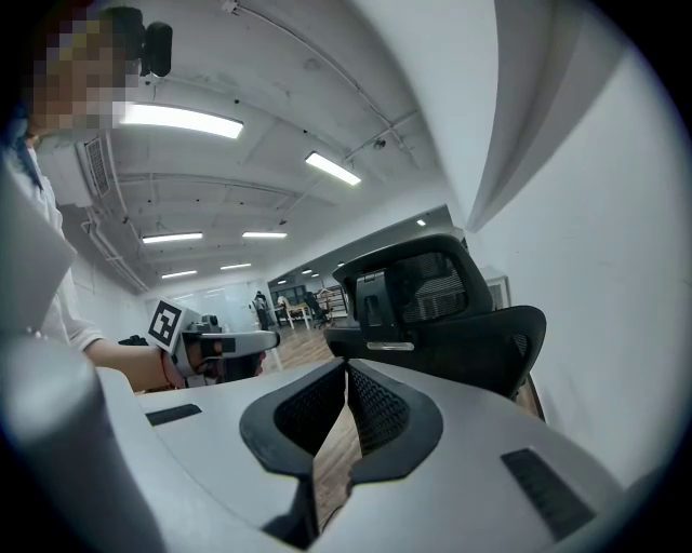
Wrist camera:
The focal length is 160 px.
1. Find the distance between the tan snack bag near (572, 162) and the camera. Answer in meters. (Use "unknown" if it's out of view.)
unknown
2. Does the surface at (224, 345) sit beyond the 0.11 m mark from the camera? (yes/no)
yes
